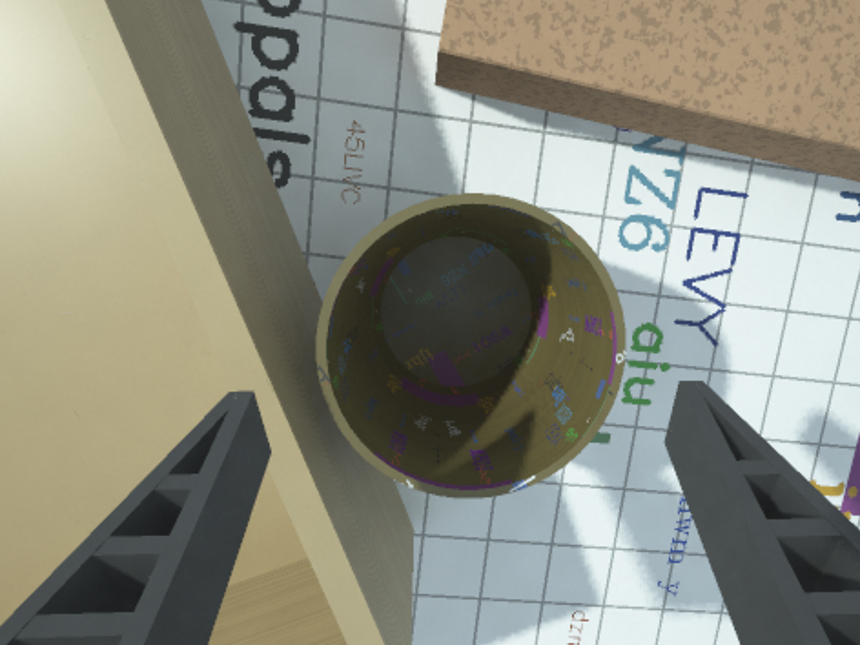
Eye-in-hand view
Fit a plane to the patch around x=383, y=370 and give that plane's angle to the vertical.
11°.
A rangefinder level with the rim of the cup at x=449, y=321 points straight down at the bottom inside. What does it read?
0.081 metres.
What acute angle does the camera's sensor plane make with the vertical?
82°.
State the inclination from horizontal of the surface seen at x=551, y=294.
80°.
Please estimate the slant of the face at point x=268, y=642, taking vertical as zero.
0°.
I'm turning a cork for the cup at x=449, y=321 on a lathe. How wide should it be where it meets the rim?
0.077 metres.
